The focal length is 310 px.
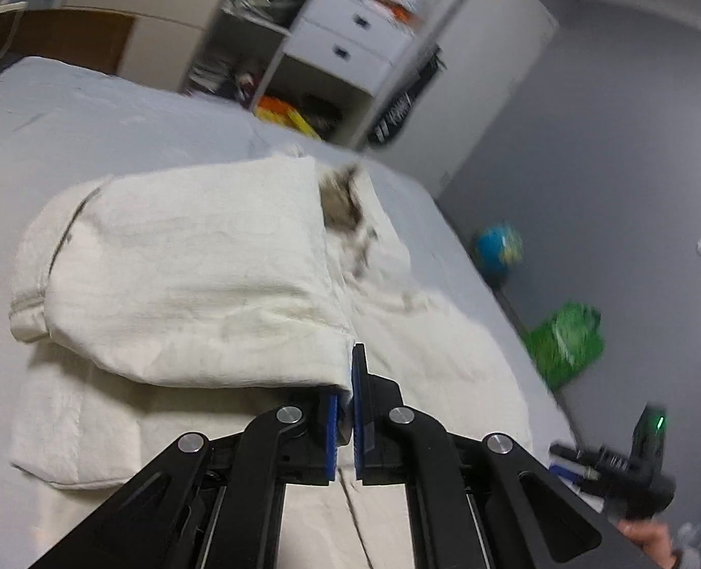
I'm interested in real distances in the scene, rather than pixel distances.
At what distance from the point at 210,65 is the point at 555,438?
1.90 m

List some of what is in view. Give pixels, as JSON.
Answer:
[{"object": "lifted cream sleeve", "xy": [192, 274]}]

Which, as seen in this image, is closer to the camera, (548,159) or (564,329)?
(564,329)

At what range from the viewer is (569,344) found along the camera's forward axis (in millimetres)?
1128

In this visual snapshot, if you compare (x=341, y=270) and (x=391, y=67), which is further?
(x=391, y=67)

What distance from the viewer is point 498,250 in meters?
1.41

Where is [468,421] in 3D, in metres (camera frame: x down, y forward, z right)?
(0.158, 0.322, 0.137)

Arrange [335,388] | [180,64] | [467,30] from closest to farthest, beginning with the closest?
1. [335,388]
2. [180,64]
3. [467,30]

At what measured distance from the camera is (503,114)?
1.85m

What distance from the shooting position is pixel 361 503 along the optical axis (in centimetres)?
20.7

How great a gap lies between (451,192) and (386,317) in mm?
2112

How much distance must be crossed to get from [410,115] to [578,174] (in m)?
1.09

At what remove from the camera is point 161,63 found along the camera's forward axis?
0.89m

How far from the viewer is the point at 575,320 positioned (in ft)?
3.81

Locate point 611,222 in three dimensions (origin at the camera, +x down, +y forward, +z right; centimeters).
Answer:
(-30.4, 115.3, 131.3)

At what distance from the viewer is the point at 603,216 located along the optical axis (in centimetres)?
119.5

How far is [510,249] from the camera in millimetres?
1401

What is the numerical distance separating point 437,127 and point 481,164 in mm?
414
